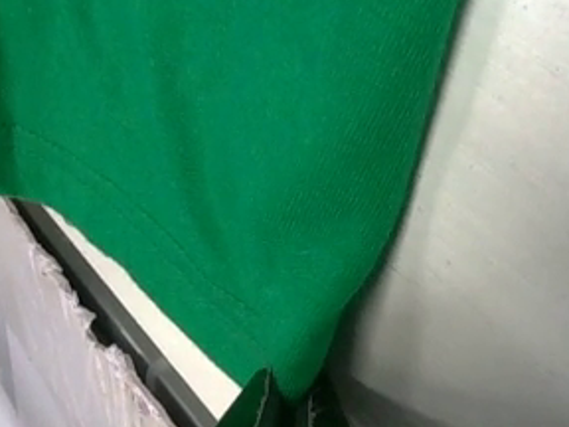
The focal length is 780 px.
Query: Going by depth from the camera, is pixel (374, 382) the nearer one relative to pixel (214, 252)?
A) Yes B) No
Result: A
Query: Is the camera more than 30 centimeters away from pixel (172, 226)?
A) Yes B) No
Result: B
Query: Is the camera more than 50 centimeters away from pixel (8, 273)?
A) No B) Yes
Result: A
Query: What depth does the camera see pixel (198, 135) at?
A) 9.0 centimeters B) 14.5 centimeters C) 37.7 centimeters D) 23.4 centimeters
Result: B
Query: pixel (121, 74) vs pixel (299, 422), which is further away
A) pixel (121, 74) B) pixel (299, 422)
Result: A
